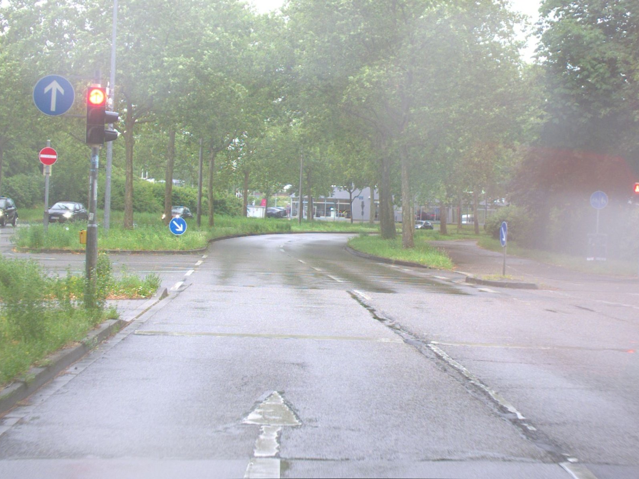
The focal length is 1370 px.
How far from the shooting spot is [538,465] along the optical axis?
8255 millimetres

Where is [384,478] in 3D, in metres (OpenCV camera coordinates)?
(0.37, 1.36, 7.86)

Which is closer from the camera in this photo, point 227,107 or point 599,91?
point 599,91

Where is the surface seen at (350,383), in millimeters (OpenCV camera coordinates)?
(275, 1277, 12184)

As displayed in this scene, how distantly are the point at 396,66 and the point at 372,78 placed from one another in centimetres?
141

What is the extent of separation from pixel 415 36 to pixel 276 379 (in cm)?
4392

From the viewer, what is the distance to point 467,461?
28.0 ft

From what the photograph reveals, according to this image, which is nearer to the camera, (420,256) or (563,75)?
(420,256)

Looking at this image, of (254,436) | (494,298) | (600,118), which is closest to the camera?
(254,436)

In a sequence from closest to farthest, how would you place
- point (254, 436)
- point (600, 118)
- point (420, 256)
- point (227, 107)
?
point (254, 436) → point (420, 256) → point (600, 118) → point (227, 107)

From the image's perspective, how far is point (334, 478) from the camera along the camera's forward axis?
7.96m

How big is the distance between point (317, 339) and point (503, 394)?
15.3ft

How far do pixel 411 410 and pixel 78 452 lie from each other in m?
3.11

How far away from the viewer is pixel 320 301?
23.2 metres

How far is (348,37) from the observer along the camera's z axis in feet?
167

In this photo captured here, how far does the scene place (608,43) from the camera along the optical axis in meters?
56.6

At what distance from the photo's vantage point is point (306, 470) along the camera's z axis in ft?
26.3

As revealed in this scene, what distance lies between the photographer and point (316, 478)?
307 inches

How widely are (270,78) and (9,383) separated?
150 ft

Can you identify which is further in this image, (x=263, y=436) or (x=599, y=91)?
(x=599, y=91)

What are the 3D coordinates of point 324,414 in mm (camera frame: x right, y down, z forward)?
(40, 1312, 10344)

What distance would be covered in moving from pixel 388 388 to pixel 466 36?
3909 cm

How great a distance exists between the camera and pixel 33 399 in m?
10.7
